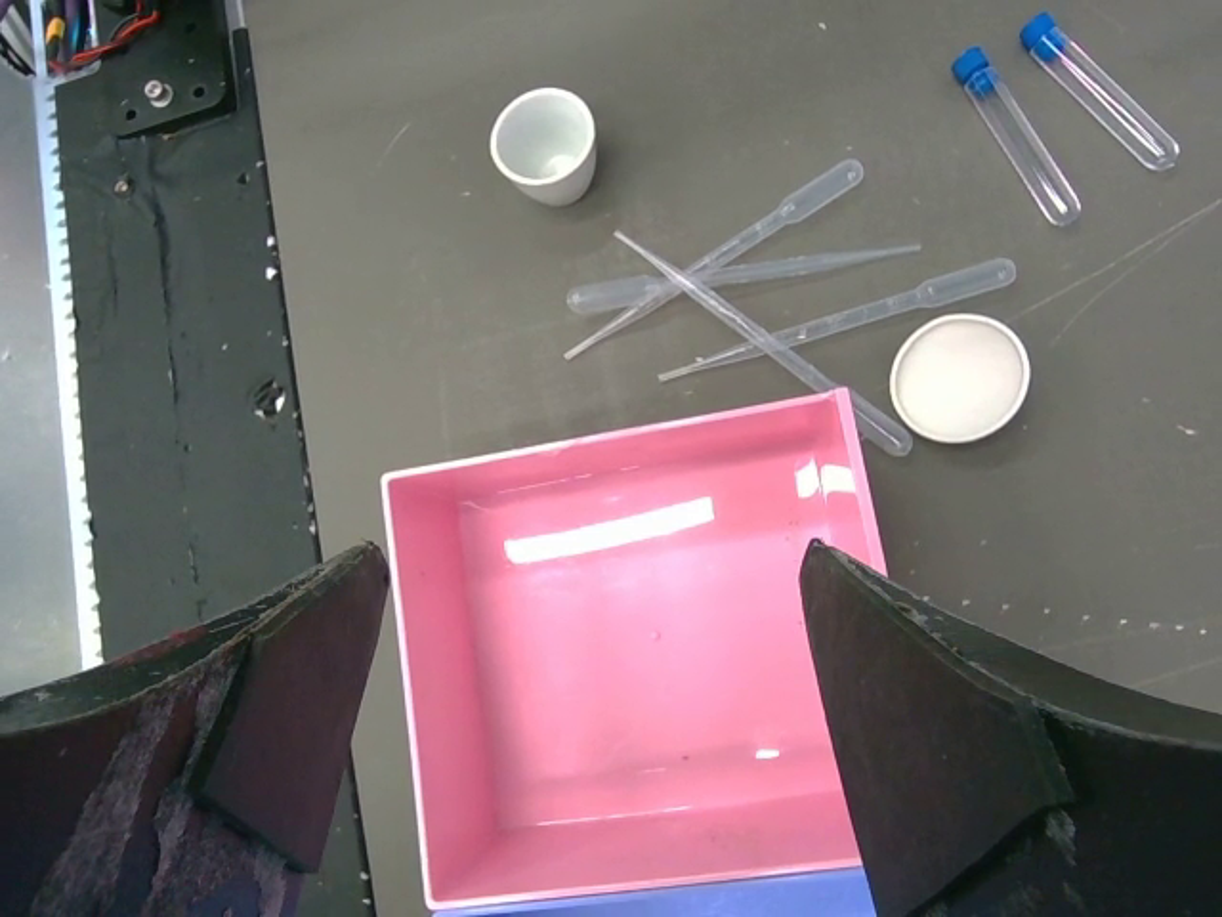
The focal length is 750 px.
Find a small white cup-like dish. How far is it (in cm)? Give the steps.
Pixel: (541, 142)
Edge pixels: (543, 88), (543, 201)
Span in the image = 201 - 88 = 113 px
Real span ≈ 4.7 cm
Distance = focal length * real span / span in the image = 750 * 4.7 / 113 = 31.2 cm
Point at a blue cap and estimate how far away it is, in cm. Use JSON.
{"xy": [1041, 27], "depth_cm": 31.9}
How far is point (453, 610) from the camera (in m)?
0.31
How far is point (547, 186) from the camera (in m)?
0.32
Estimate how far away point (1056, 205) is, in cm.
31.7
